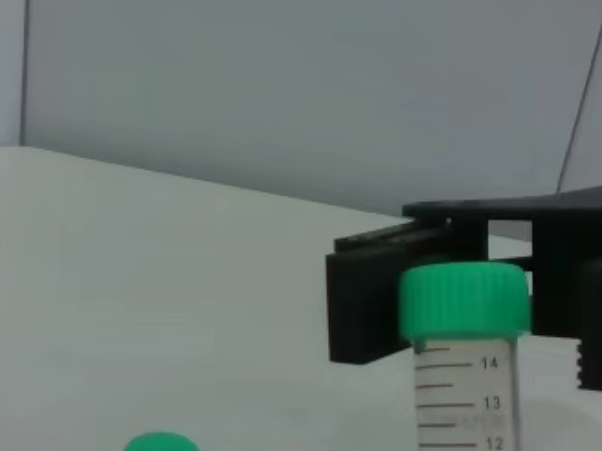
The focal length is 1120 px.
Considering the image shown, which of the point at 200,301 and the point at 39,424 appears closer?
the point at 39,424

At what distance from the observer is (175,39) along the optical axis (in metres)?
0.779

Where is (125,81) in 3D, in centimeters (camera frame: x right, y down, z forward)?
(-12.5, -10.3, 79.4)

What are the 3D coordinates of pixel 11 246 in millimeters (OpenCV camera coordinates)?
(-169, 12, 645)

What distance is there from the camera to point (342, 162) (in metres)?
0.797

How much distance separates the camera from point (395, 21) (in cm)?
75.8

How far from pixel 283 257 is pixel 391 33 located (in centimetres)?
17.7

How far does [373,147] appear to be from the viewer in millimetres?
790

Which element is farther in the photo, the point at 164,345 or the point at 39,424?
the point at 164,345

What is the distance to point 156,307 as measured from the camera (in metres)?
0.607

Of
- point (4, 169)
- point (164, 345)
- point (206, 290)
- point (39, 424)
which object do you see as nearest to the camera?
point (39, 424)

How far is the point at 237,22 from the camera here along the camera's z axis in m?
0.770

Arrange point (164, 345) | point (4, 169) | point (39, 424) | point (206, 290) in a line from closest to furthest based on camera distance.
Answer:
point (39, 424), point (164, 345), point (206, 290), point (4, 169)

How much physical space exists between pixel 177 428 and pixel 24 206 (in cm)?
25.6

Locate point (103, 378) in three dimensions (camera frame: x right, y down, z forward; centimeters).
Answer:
(-9.5, 7.4, 52.9)

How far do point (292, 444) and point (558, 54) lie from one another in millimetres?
367

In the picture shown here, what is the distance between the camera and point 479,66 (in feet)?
2.503

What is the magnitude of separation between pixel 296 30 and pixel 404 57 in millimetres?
75

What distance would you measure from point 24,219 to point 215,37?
0.192 metres

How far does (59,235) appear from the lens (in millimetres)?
670

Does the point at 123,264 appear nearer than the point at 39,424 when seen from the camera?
No

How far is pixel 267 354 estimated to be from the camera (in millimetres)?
578
